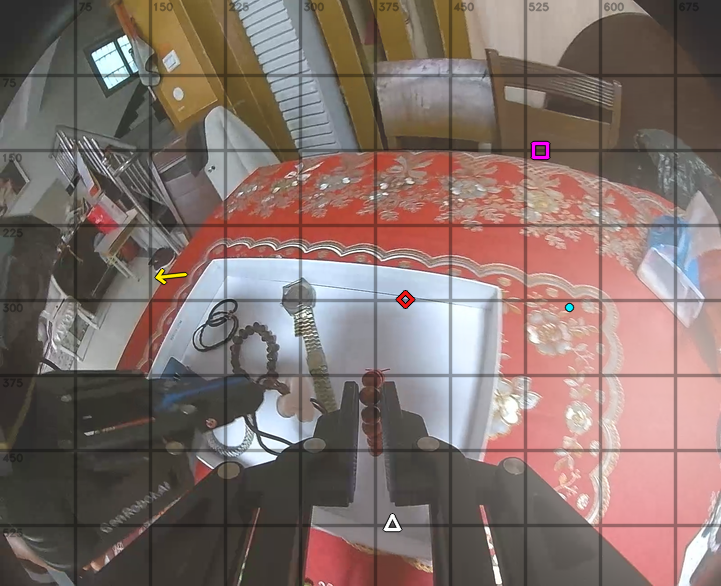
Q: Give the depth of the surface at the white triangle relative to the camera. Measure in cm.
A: 16.4 cm.
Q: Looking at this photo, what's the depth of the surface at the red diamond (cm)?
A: 25.9 cm.
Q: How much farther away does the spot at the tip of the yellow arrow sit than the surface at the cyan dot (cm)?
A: 164.7 cm.
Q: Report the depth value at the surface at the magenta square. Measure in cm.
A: 53.3 cm.
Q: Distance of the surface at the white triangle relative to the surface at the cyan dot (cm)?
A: 24.4 cm.
